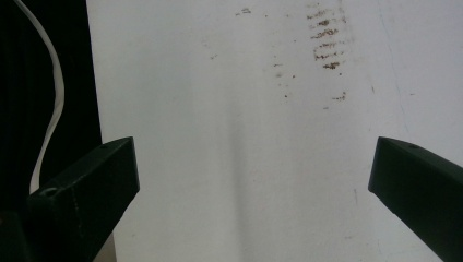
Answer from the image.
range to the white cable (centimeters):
34
